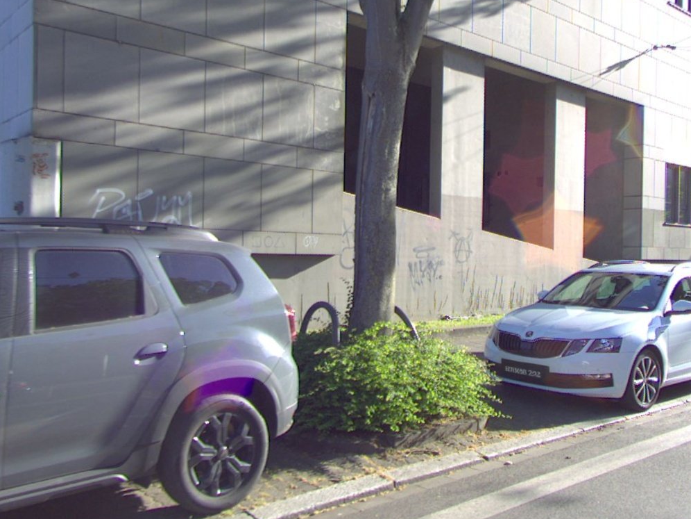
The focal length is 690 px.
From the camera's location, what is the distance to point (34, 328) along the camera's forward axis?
3307 mm

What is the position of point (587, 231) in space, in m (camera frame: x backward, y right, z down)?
(-19.67, 6.86, -0.78)

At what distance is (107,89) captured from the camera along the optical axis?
342 inches

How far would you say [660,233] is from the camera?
61.1ft

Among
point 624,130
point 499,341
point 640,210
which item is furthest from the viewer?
point 624,130

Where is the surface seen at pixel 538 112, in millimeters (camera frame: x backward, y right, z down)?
(-20908, 5817, -4277)

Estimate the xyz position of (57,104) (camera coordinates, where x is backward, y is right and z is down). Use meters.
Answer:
(-8.29, -3.49, -1.81)

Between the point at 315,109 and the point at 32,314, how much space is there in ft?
26.3

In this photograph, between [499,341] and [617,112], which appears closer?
[499,341]

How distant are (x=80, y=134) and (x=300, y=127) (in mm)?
3422

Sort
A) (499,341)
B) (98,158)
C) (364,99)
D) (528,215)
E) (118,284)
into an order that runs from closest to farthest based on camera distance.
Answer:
(118,284) → (364,99) → (499,341) → (98,158) → (528,215)

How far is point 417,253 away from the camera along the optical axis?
1279cm

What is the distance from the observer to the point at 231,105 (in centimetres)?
988

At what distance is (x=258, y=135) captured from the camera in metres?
10.2

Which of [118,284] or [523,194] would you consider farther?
[523,194]

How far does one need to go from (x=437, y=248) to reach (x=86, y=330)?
10110 mm

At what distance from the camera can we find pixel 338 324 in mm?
6183

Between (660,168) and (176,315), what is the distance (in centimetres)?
1771

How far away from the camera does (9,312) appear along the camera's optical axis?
128 inches

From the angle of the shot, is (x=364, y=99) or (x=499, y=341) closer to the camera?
(x=364, y=99)

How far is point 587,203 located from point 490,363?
527 inches

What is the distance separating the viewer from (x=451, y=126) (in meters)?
13.3

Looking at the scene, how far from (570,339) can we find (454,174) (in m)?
6.86
